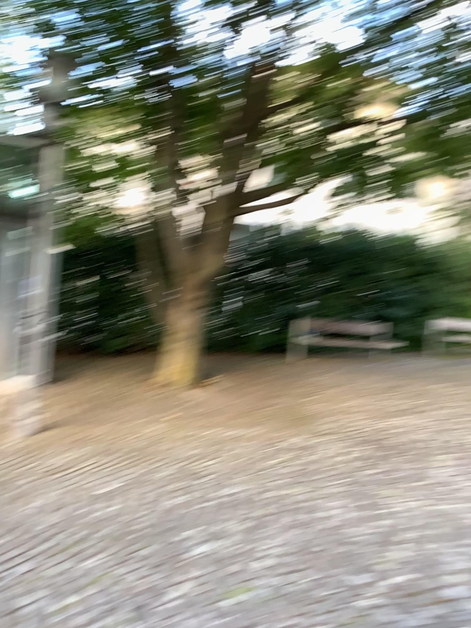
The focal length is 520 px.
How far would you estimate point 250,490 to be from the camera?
3387 millimetres

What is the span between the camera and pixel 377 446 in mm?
4371

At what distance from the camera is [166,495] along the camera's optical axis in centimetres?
329

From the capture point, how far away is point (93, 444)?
172 inches

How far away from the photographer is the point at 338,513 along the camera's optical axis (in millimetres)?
3031

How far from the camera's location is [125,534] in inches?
108

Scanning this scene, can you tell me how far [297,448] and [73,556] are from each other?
2.25m

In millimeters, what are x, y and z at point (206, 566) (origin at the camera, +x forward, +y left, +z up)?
(2424, 133, -1209)

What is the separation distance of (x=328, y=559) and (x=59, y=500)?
1693mm

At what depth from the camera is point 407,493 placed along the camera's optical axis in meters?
3.34

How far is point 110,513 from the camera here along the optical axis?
301 centimetres

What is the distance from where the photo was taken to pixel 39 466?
386 cm

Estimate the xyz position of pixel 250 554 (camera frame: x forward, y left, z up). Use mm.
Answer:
(2539, -76, -1206)

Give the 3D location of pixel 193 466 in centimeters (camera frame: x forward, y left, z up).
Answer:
(388, 30, -119)
